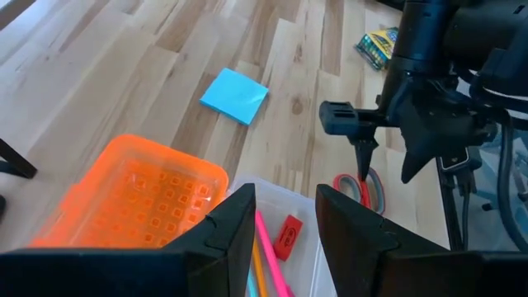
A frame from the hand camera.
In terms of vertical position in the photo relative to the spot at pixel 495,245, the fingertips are further up.
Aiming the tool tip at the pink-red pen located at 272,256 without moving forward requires 0.3 centimeters to the left and 15.6 centimeters down.
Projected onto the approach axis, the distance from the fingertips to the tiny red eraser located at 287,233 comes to 16.5 centimeters.
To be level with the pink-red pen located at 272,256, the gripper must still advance 14.3 centimeters.
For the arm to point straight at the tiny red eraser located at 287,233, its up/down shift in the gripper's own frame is 14.2 centimeters down.
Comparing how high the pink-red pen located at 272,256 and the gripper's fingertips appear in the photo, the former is lower.
